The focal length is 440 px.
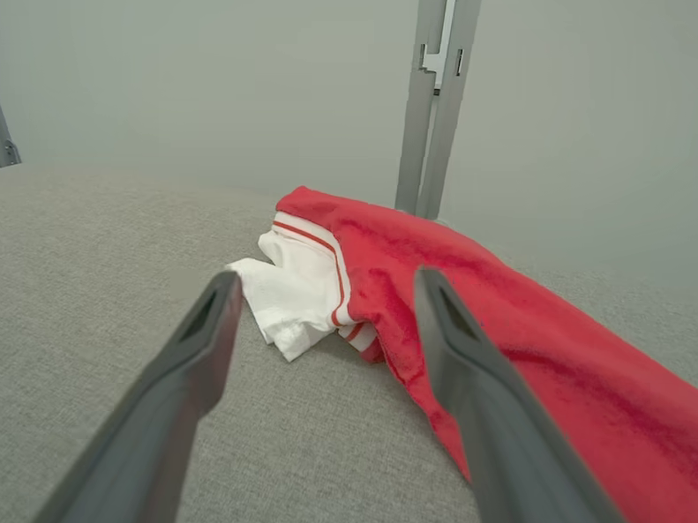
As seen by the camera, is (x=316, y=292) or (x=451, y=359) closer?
(x=451, y=359)

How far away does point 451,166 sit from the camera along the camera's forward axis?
0.68 m

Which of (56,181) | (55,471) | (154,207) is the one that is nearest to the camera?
(55,471)

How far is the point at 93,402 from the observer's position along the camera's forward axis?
227 mm

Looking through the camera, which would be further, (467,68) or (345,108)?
(345,108)

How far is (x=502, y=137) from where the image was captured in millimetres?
638

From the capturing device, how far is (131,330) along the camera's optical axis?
0.27 meters

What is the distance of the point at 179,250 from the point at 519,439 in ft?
1.09

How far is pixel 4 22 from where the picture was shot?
83.2cm

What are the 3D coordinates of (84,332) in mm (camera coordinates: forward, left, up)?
(267, 170, -46)

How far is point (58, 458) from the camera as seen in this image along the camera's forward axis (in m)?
0.20

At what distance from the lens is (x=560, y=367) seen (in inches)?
7.42

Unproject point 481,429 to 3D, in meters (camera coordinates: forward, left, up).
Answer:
(0.076, -0.022, -0.028)

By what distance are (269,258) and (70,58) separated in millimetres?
811

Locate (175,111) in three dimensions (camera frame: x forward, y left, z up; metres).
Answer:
(0.808, 0.337, 0.292)

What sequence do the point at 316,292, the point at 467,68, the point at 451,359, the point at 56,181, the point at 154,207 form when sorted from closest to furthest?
the point at 451,359, the point at 316,292, the point at 154,207, the point at 56,181, the point at 467,68

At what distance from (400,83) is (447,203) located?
202mm

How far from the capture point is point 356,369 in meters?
0.26

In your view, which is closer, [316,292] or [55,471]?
[55,471]

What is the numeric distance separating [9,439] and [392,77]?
627mm

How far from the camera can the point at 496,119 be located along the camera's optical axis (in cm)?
63.0

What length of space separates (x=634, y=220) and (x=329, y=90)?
0.48 m

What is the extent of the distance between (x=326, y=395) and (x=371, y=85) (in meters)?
0.55
